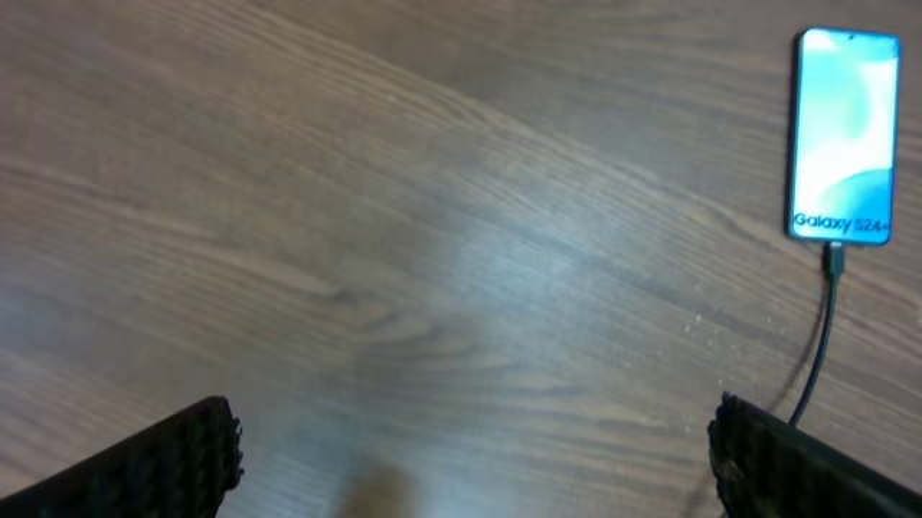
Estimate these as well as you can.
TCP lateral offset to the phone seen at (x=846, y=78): 28.3 cm right
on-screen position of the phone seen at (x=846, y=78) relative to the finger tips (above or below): above
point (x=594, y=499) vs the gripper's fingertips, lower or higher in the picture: lower
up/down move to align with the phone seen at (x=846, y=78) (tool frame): 4.2 cm up
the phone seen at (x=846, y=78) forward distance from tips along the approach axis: 29.6 cm
